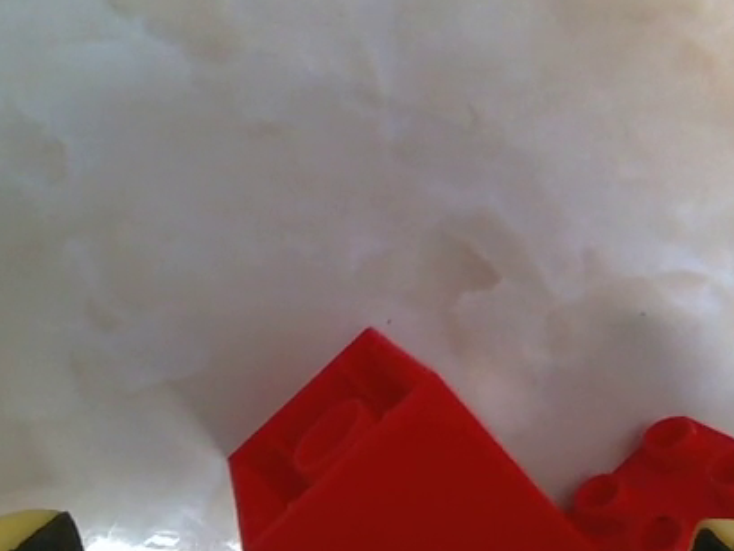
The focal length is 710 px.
How far does the camera sit from the smooth red brick located at (408, 521)?
Options: 8.6 cm | 4.6 cm
8.6 cm

How far does the camera sit from point (304, 343)?
Options: 11.3 cm | 24.6 cm
11.3 cm

How far does the camera sit from point (298, 347)?
Options: 22.6 cm | 11.2 cm
11.2 cm

How far does the camera sit from point (358, 381)?
Options: 3.1 cm | 4.6 cm | 10.3 cm | 6.9 cm
10.3 cm

How far does the camera sit from point (189, 255)?
Options: 10.7 cm | 19.8 cm
10.7 cm

How far does the camera sit from point (524, 43)?
Options: 11.6 cm | 16.5 cm
11.6 cm

Camera-to-point (681, 390) range?
Options: 28.9 cm | 6.0 cm | 63.5 cm | 13.1 cm
13.1 cm

